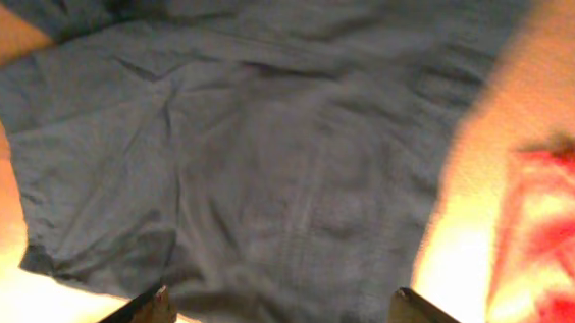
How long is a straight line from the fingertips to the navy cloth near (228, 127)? 233 millimeters
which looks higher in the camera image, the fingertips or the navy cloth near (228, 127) the navy cloth near (228, 127)
